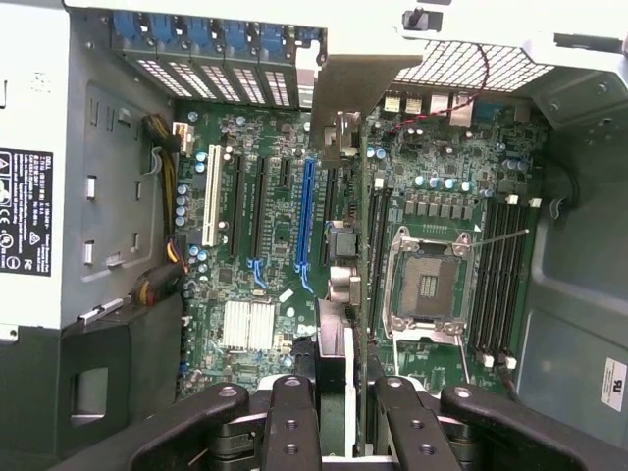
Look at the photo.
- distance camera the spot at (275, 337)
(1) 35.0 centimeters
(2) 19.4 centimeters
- (1)
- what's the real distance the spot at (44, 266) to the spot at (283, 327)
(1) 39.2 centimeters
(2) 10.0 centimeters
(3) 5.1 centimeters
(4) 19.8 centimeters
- (4)
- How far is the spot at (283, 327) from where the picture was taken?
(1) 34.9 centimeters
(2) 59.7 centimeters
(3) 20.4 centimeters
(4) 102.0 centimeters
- (1)
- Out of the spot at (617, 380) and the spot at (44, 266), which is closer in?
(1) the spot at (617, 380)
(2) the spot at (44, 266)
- (2)
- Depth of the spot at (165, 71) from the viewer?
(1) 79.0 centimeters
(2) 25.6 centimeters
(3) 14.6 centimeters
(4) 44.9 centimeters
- (2)
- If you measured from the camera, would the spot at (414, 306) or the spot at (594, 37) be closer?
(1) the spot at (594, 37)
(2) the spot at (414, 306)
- (1)
